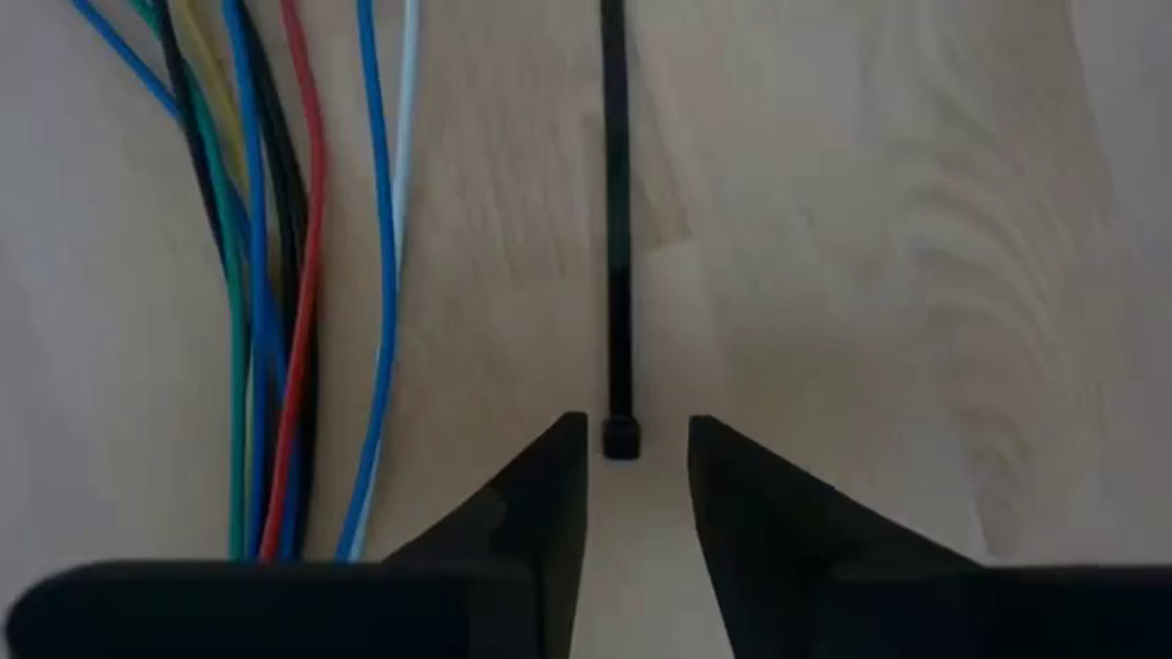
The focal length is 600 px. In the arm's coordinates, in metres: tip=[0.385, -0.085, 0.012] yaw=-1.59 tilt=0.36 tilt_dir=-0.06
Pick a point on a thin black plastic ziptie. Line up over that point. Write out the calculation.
Thin black plastic ziptie: pixel (619, 429)
Where the gripper would land: (642, 433)
Error right in the image ≈ -0.005 m
Error up in the image ≈ 0.001 m
Image right, in the arm's axes = (cos(yaw), sin(yaw)) = (cos(-1.59), sin(-1.59)) = (-0.019, -1.000)
Image up, in the arm's axes = (-sin(yaw), cos(yaw)) = (1.000, -0.019)
Move = error right × image right + error up × image up = -0.005 × (-0.019, -1.000) + 0.001 × (1.000, -0.019) = (0.001, 0.005) m
New position = tip + move = (0.385, -0.085) + (0.001, 0.005) = (0.386, -0.080) m
Distance to move = √(0.001² + 0.005²) = 0.005 m
Lined up already (within 0.02 m)? 0.005 < 0.02, so yes
